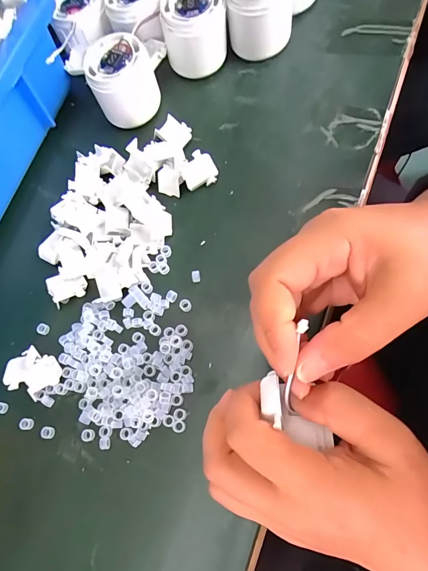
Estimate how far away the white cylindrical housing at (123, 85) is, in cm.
32.4
